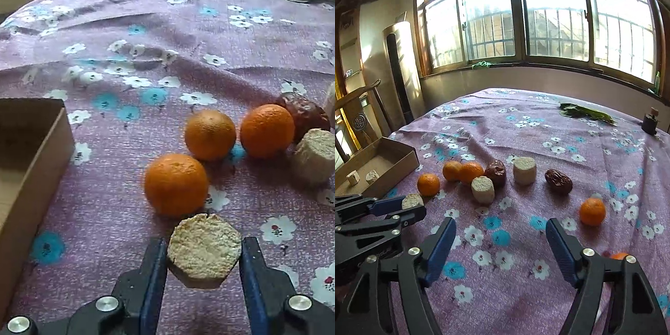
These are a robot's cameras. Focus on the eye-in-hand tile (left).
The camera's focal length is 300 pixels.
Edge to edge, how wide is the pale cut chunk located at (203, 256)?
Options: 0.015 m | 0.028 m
0.028 m
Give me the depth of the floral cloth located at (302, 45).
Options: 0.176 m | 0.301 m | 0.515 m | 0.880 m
0.301 m
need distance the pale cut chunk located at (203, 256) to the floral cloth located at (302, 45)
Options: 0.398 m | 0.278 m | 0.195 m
0.278 m
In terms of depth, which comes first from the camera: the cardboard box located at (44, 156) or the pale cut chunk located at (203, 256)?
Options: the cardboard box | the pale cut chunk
the pale cut chunk
